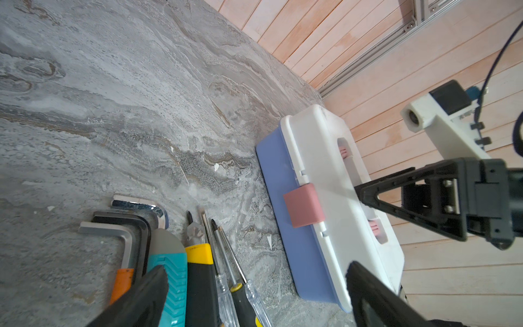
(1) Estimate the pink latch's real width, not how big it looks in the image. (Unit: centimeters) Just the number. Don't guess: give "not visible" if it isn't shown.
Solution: 4.8
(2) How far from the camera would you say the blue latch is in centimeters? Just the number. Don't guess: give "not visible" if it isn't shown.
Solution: not visible
